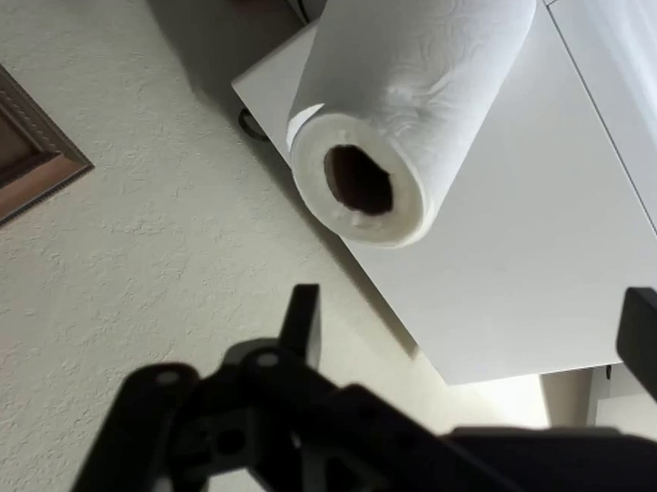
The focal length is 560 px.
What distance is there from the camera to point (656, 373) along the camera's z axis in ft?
0.441

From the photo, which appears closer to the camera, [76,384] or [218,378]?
[218,378]

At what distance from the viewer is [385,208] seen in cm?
32.5

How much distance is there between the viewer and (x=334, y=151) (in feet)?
1.049

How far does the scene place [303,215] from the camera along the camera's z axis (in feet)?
2.642

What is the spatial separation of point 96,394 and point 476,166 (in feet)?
1.434

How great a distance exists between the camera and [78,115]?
60.9 centimetres

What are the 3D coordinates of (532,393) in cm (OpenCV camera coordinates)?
(42.1, 30.5, 112.6)

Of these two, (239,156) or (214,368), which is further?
(239,156)

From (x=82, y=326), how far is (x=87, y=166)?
0.165 meters

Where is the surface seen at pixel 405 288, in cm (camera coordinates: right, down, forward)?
(10.3, 5.7, 73.8)

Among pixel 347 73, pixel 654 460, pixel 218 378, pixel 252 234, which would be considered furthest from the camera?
pixel 252 234

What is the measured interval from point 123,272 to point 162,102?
8.91 inches

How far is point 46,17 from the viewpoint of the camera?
0.619 m

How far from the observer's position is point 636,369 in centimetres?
14.5

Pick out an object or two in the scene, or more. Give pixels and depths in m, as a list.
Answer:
- roll (426, 67): 0.309 m

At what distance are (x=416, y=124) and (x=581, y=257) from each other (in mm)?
387

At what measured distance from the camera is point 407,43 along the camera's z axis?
1.022 ft
